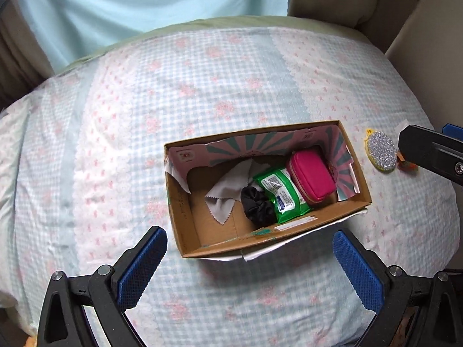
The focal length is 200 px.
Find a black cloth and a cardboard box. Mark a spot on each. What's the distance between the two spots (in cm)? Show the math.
Black cloth: at (258, 209), depth ≈ 32.9 cm
Cardboard box: at (199, 236), depth ≈ 33.6 cm
Difference in the image plane ≈ 11.7 cm
Depth difference = 33.6 - 32.9 = 0.7 cm
Distance = sqrt(difference in the image plane^2 + depth difference^2) = sqrt(11.7^2 + 0.7^2) = 11.7 cm
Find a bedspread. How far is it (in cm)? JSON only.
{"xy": [91, 189], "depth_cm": 33.7}
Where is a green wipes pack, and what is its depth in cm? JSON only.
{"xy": [291, 205], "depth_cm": 34.0}
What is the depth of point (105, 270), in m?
0.06
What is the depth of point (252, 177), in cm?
37.3
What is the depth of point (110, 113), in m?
0.40
